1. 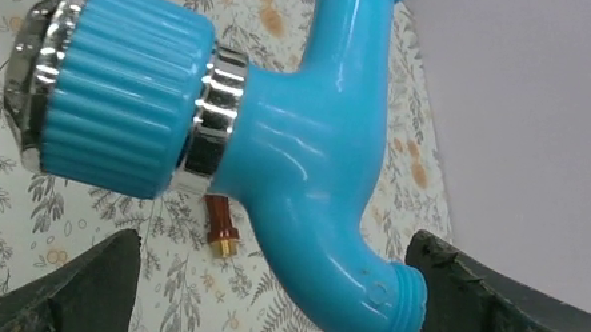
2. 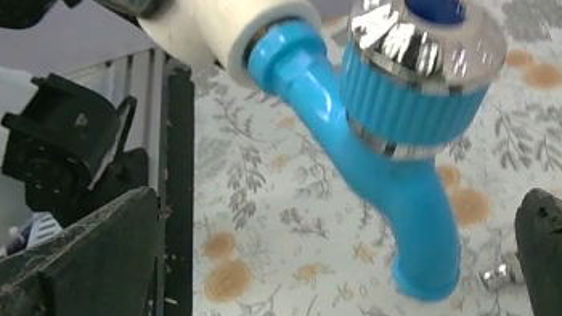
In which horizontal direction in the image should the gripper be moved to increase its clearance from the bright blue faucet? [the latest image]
left
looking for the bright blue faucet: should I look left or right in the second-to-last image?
left
